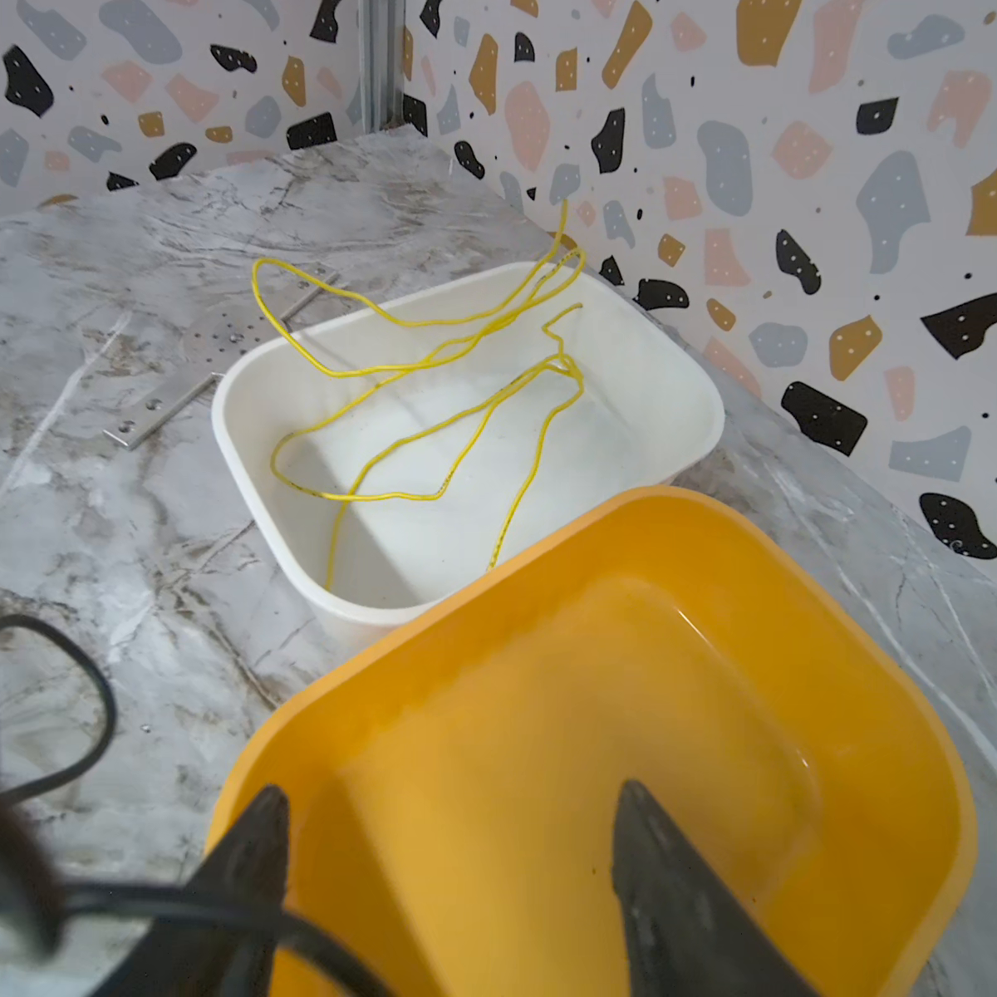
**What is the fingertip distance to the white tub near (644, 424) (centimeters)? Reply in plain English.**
Straight-line range from the fingertips to the white tub near (644, 424): 29.3 centimetres.

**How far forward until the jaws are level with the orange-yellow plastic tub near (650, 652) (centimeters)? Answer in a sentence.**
The gripper's remaining advance to be level with the orange-yellow plastic tub near (650, 652) is 14.8 centimetres.

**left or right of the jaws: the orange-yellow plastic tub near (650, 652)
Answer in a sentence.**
Relative to the end effector, the orange-yellow plastic tub near (650, 652) falls on the right.

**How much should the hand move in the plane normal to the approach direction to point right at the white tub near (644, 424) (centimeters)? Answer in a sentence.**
Aligning the claw with the white tub near (644, 424) in the gripper's own frame takes 12.3 centimetres right and 3.3 centimetres down.

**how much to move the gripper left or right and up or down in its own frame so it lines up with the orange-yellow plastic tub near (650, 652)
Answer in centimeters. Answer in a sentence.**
To line the gripper up with the orange-yellow plastic tub near (650, 652) in its own frame, it should move 9.9 centimetres right and 10.0 centimetres down.

